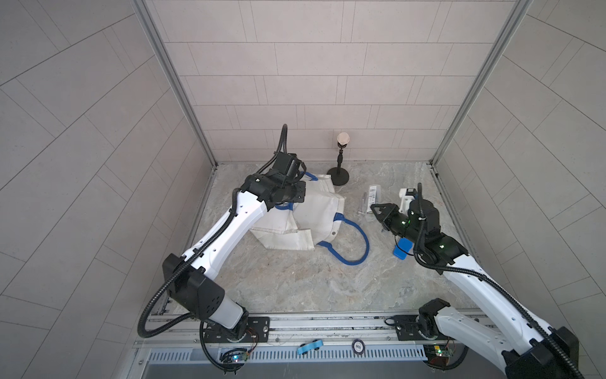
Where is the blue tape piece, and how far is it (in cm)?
(318, 344), 69.9 cm
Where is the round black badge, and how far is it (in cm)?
(358, 345), 71.2 cm
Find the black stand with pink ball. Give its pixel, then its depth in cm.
(343, 138), 94.8 cm
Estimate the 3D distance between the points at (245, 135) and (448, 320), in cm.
104.5
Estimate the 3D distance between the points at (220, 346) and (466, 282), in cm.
71.4
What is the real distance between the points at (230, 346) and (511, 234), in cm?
98.3
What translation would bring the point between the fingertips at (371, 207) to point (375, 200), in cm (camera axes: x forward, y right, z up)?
0.1, 1.3, 2.1
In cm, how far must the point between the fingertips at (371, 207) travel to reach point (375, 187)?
7.5
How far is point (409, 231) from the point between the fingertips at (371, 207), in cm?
16.7
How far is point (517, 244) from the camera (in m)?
0.766
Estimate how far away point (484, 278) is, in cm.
47.1
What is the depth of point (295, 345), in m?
0.714
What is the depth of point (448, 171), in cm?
113.7
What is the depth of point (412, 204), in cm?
59.7
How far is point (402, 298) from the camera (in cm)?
80.6
